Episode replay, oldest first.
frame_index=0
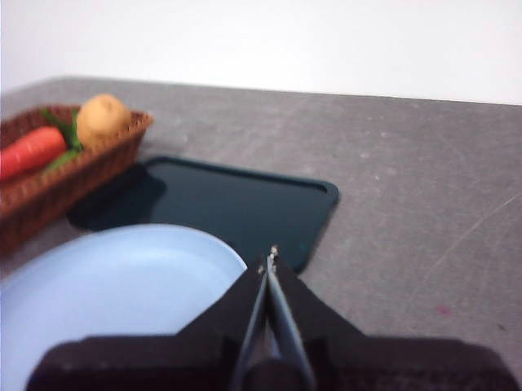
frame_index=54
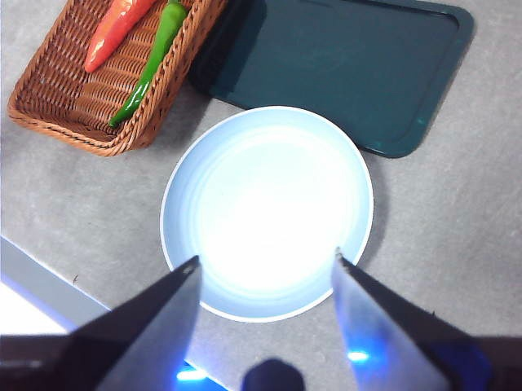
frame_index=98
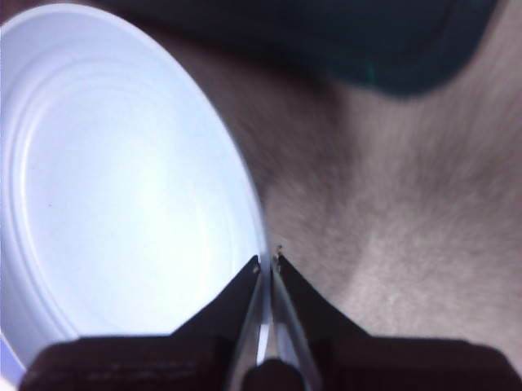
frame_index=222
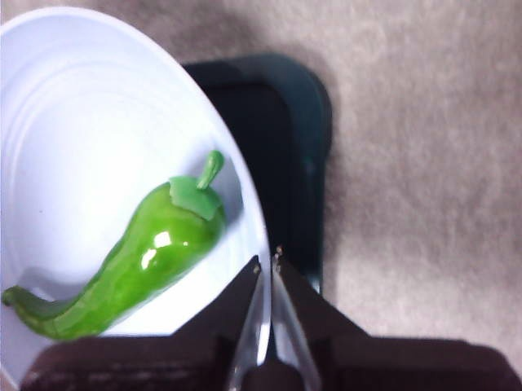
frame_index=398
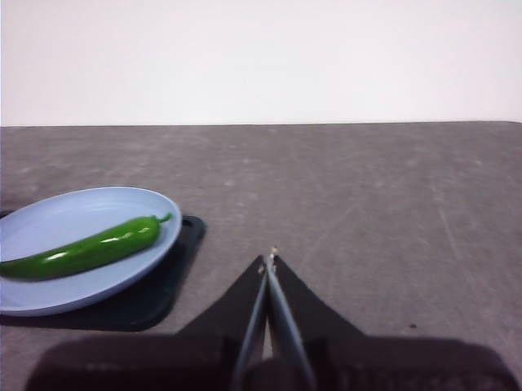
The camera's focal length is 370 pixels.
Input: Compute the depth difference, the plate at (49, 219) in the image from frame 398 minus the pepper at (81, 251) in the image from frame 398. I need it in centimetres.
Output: 8.4
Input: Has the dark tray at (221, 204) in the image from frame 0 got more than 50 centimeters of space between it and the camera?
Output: Nope.
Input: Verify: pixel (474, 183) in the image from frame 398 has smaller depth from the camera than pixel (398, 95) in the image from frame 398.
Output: Yep.
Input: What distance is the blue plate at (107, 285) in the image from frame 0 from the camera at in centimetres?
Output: 30.8
